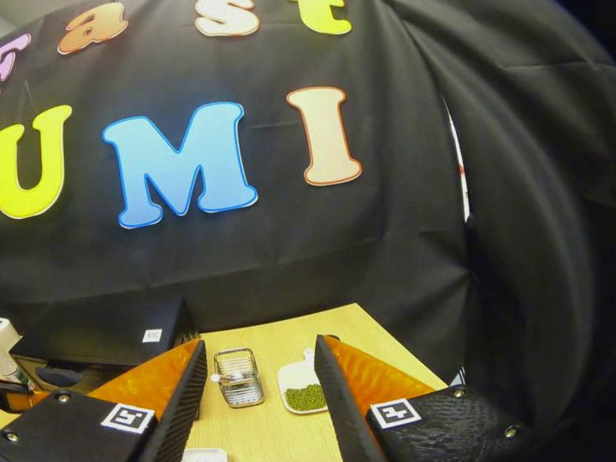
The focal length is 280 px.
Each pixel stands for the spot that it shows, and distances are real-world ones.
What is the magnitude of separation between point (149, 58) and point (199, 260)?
0.612 meters

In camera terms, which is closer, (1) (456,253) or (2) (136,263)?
(2) (136,263)

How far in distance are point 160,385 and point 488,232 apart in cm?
83.0

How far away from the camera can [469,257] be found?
2.500 feet

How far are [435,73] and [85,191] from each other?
107.3 centimetres

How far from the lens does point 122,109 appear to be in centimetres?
48.0

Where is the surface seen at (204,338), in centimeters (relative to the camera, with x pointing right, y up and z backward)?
(-24.4, -30.7, -59.8)

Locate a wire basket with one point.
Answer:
(238, 376)

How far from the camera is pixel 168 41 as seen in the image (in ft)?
1.582

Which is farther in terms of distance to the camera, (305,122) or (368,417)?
(305,122)

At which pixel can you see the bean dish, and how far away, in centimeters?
[306,395], 39.8 centimeters

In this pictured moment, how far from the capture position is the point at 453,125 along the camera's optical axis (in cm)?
70.8

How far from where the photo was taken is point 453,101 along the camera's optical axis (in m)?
0.659

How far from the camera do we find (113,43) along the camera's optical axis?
16.42 inches

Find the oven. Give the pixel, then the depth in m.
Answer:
(108,333), 0.337 m

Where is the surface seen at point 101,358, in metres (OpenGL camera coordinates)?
(-0.285, -0.215, -0.271)

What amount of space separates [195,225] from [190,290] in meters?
0.183

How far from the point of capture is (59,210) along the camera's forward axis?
0.454 meters

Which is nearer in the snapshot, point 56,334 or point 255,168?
point 56,334

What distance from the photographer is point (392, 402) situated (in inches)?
2.79
